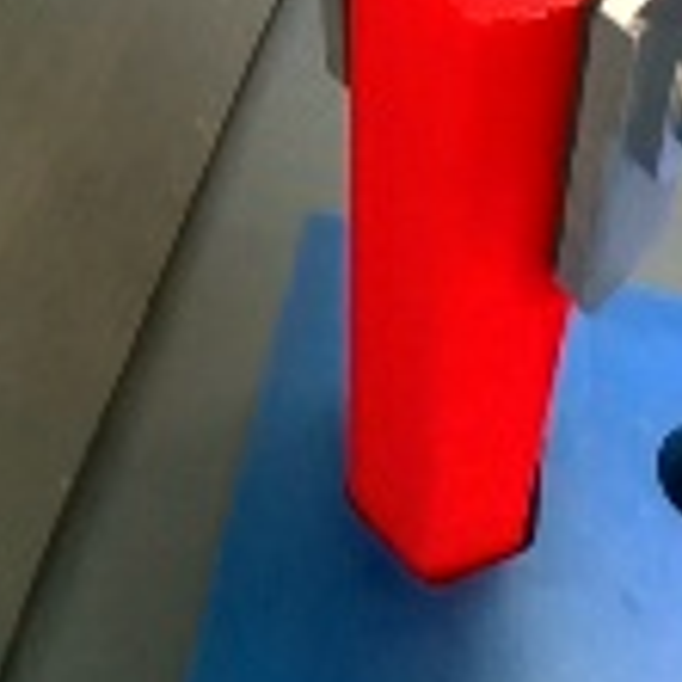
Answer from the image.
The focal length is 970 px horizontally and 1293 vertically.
I'd like the distance from the camera to the surface at column 33, row 623. (Unit: cm) Answer in JSON.
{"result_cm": 24.0}
Need depth of the surface at column 322, row 445 from the camera. (Unit: cm) Answer in JSON.
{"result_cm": 20.7}
Estimate the camera's range to the surface at column 629, row 672. (Unit: cm) Answer in JSON.
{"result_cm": 18.2}
How far is the surface at column 82, row 193 from me, looking through this camera? (Unit: cm) Answer in JSON.
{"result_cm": 26.4}
